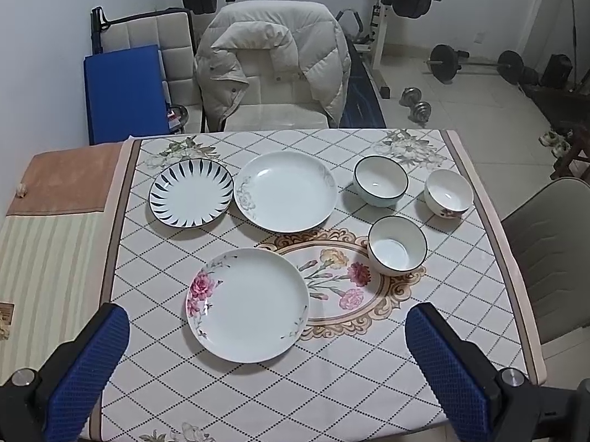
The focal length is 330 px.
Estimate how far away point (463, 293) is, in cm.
52.6
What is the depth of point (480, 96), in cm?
198.0
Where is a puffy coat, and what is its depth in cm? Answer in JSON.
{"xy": [278, 61], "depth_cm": 113.7}
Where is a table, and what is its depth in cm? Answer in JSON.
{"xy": [473, 328], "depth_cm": 48.5}
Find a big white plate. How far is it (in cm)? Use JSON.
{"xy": [285, 191], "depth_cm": 67.6}
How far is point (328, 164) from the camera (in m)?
0.71
